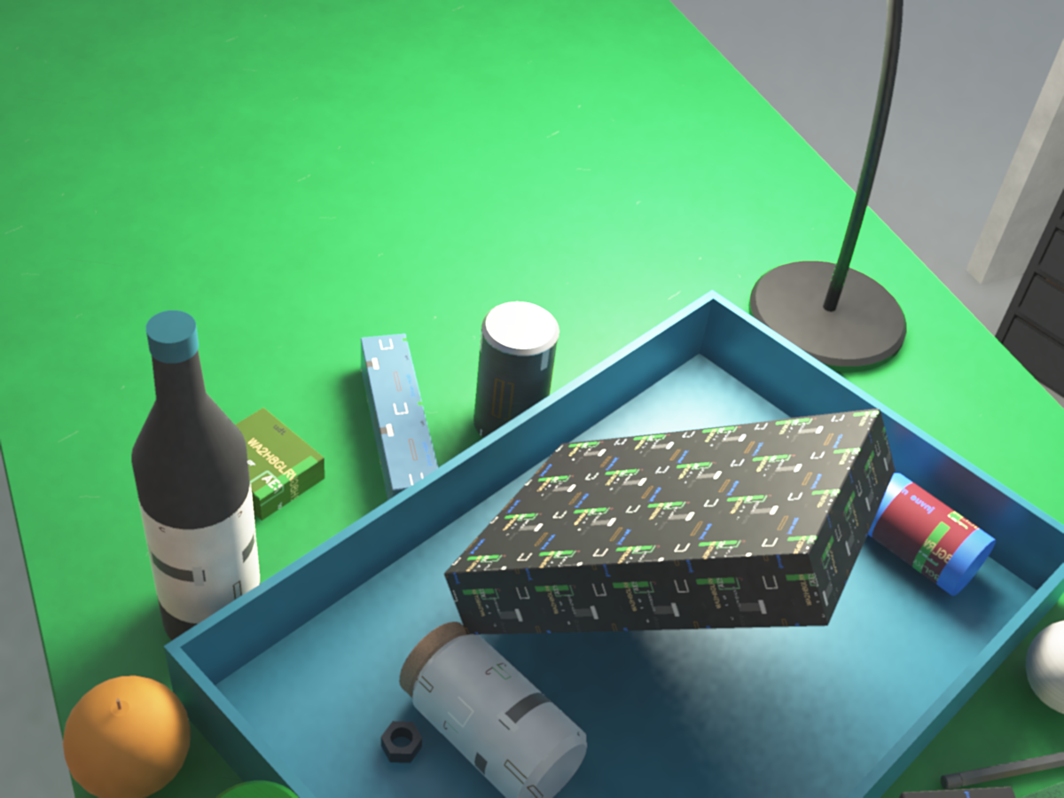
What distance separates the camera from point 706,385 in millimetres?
1235

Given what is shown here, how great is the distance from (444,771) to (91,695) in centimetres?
25.0

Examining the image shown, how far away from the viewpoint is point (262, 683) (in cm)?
96.6

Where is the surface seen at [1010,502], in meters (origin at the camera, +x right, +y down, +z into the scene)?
(0.395, 0.085, 1.071)

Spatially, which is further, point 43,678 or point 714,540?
point 43,678

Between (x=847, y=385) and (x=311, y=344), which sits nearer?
(x=847, y=385)

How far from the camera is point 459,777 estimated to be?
3.042ft

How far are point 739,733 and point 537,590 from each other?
0.207 m

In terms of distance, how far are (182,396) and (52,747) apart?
1303 mm

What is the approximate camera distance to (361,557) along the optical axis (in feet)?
3.317

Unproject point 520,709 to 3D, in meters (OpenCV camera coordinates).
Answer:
(-0.008, 0.214, 0.892)

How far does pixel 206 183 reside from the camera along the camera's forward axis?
1.389m

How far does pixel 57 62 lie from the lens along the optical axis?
152.6cm

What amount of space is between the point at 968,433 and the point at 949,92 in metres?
2.488

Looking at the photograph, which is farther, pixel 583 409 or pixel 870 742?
pixel 583 409

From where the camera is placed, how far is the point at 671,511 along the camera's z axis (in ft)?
2.969

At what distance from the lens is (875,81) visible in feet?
11.368

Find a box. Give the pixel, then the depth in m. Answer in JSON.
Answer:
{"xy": [396, 412], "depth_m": 1.124}

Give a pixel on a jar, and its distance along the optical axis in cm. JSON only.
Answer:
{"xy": [492, 713], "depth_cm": 89.1}
